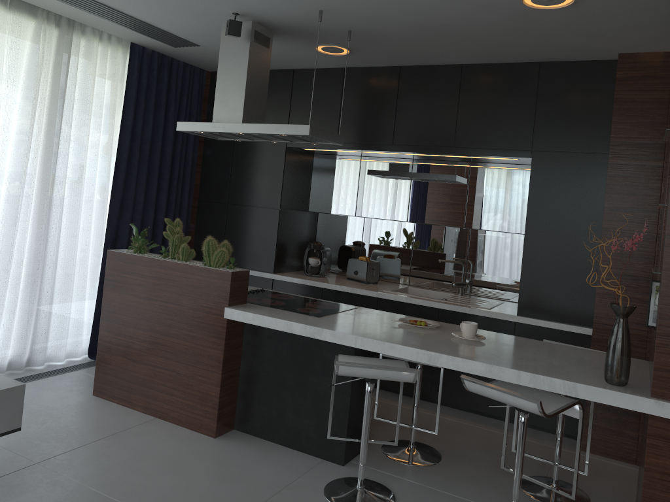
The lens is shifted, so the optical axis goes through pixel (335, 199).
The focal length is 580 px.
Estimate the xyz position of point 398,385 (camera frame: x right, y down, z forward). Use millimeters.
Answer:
(483, 1423, 4420)

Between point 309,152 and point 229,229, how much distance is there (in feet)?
3.33

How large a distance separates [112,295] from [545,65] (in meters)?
3.33

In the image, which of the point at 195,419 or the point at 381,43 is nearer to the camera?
the point at 195,419

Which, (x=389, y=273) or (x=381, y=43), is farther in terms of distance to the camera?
(x=389, y=273)

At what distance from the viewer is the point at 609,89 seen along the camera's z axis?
384 cm

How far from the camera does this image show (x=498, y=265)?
4.78 m

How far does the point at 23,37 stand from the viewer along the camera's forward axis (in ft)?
12.9

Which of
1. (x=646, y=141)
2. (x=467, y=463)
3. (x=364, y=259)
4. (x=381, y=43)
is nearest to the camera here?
(x=467, y=463)

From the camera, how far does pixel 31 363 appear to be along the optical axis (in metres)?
4.21

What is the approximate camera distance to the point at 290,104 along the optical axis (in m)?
5.03

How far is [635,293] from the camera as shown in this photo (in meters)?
3.58

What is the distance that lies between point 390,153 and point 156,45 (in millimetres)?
2089

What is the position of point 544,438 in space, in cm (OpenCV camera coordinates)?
(138, 158, 382)

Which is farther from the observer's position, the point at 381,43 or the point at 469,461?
the point at 381,43

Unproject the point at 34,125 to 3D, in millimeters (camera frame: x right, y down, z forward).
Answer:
(-2130, -522, 4095)

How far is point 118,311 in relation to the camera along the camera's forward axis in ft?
12.3

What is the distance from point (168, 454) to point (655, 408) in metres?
2.35

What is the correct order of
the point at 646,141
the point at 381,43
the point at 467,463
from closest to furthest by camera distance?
1. the point at 467,463
2. the point at 646,141
3. the point at 381,43

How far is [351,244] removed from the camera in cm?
542

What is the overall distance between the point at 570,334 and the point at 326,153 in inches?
99.7

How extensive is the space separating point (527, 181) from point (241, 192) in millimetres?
2452

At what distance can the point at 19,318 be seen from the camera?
13.5ft
